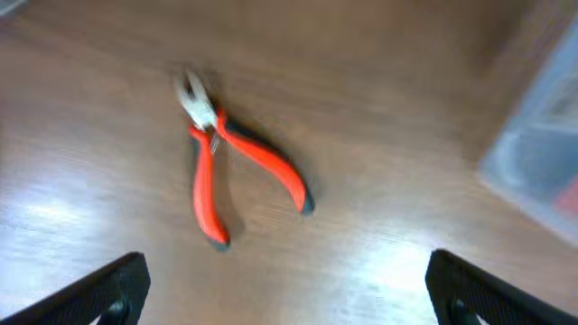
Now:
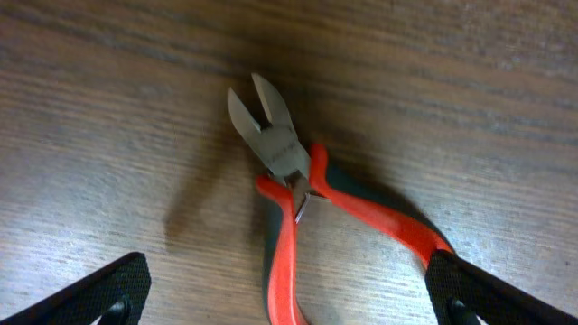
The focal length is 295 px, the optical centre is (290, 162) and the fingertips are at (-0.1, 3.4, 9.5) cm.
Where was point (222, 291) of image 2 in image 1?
[170, 201]
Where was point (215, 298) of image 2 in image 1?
[165, 204]
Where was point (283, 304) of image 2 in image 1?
[203, 203]
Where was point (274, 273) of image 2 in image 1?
[197, 183]
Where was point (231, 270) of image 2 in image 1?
[175, 186]
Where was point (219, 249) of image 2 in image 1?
[168, 172]
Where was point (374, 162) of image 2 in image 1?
[258, 125]
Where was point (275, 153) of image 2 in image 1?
[199, 114]
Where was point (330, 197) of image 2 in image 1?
[229, 140]
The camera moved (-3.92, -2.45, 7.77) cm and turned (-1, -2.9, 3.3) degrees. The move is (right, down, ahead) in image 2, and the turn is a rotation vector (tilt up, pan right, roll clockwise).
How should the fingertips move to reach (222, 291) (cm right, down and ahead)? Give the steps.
Same point in image 1: (170, 201)
Lens distortion: small
Without the rotation = (170, 201) rotated by (1, 2.9, -3.3) degrees = (190, 201)
Parallax in y = 201 - 291 = -90 px
Pixels from centre = 201 - 162 = 39 px
Depth = (focal length * move down - pixels from centre * move ahead) / parallax = (295 * (-2.45) - 39 * 7.77) / (-90) = (-722.75 - 303.03) / (-90) = -1025.78 / (-90) = 11.4 cm
Right of the camera = (x - centre x) * depth / focal length = (222 - 290) * 11.4 / 295 = -2.6 cm
Down from the camera = (y - centre y) * depth / focal length = (291 - 162) * 11.4 / 295 = 5.0 cm
From the fingertips = (right, down, depth) - fingertips = (-2.6, 5.0, 11.4) - (-0.1, 3.4, 9.5) = (-2.5, 1.6, 1.9) cm
Between the fingers? no
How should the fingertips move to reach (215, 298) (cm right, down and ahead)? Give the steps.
Same point in image 1: (165, 204)
Lens distortion: small
Without the rotation = (165, 204) rotated by (1, 2.9, -3.3) degrees = (185, 205)
Parallax in y = 205 - 298 = -93 px
Pixels from centre = 205 - 162 = 43 px
Depth = (focal length * move down - pixels from centre * move ahead) / parallax = (295 * (-2.45) - 43 * 7.77) / (-93) = (-722.75 - 334.11) / (-93) = -1056.86 / (-93) = 11.4 cm
Right of the camera = (x - centre x) * depth / focal length = (215 - 290) * 11.4 / 295 = -2.9 cm
Down from the camera = (y - centre y) * depth / focal length = (298 - 162) * 11.4 / 295 = 5.3 cm
From the fingertips = (right, down, depth) - fingertips = (-2.9, 5.3, 11.4) - (-0.1, 3.4, 9.5) = (-2.8, 1.9, 1.9) cm
Between the fingers? no
